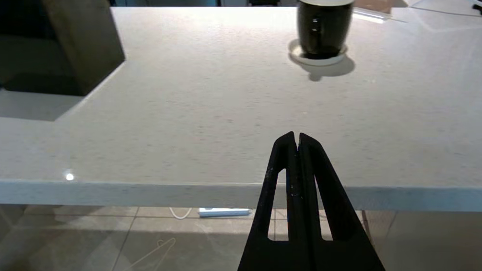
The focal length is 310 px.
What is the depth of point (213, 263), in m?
1.185
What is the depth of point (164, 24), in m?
0.681
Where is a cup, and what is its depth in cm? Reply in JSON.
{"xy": [325, 4], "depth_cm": 49.5}
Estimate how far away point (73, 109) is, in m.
0.435
